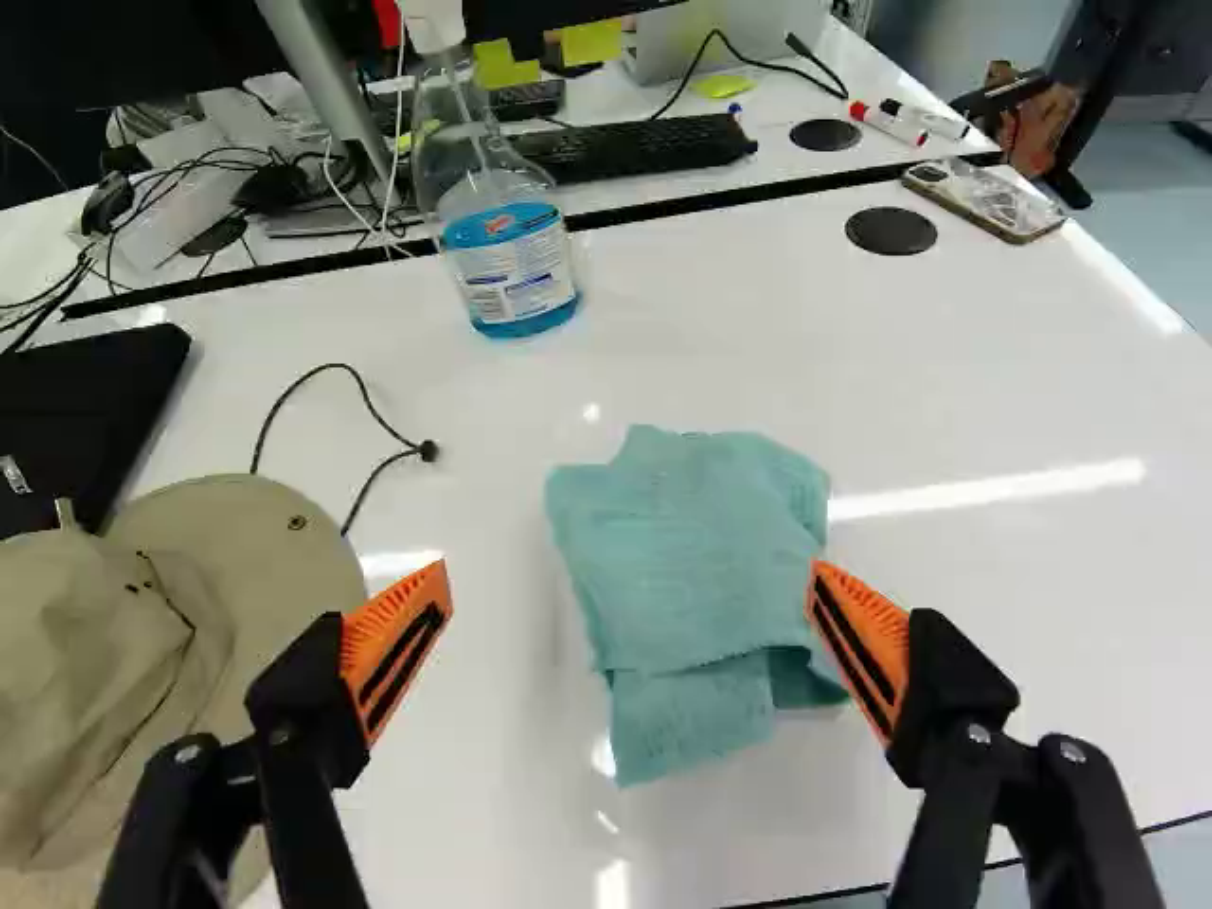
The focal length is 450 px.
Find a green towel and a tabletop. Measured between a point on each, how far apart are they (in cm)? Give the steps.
Green towel: at (703, 570), depth ≈ 22.7 cm
Tabletop: at (1023, 360), depth ≈ 37.0 cm
Gap in the image plane ≈ 32.4 cm
Depth gap = 37.0 - 22.7 = 14.3 cm
Total distance = √(gap in the image plane² + depth gap²) = √(32.4² + 14.3²) = 35.4 cm
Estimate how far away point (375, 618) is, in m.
0.139
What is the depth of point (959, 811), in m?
0.088
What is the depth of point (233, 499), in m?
0.353
